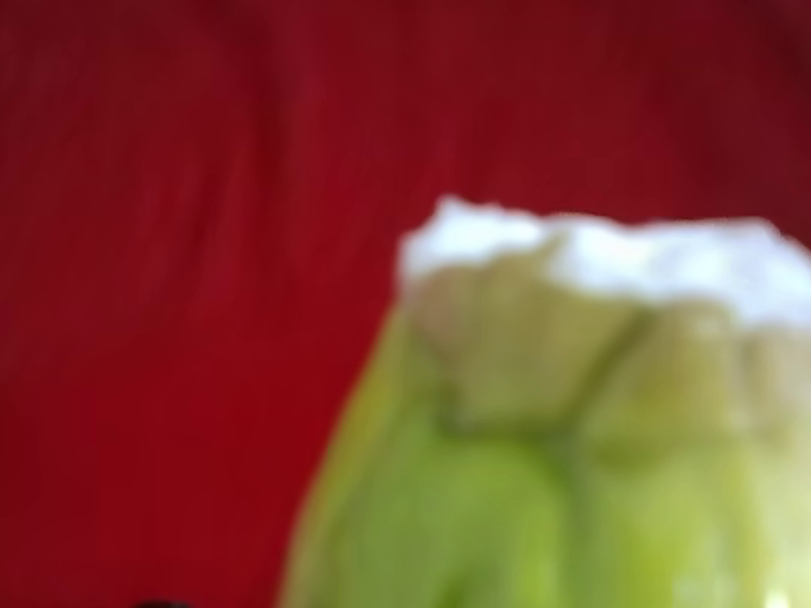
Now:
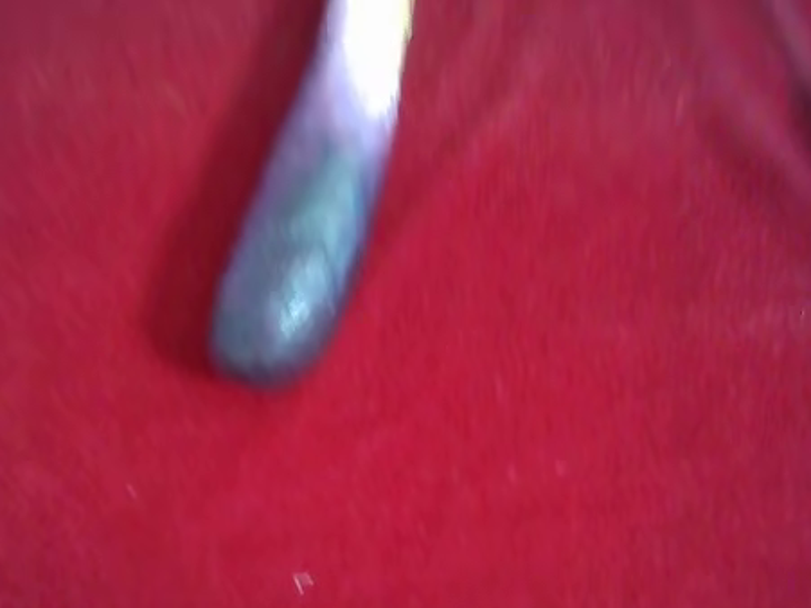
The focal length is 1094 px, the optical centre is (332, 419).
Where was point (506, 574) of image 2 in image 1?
out of view
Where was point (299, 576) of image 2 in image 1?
out of view
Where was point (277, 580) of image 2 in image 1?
out of view
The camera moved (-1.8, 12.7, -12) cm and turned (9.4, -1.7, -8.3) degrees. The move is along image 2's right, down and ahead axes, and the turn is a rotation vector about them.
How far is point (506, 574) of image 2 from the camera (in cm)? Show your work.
In image 1: out of view, so can't triangulate
Depth ≈ 39.9 cm
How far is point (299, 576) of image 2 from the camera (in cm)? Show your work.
In image 1: out of view, so can't triangulate
Depth ≈ 39.1 cm
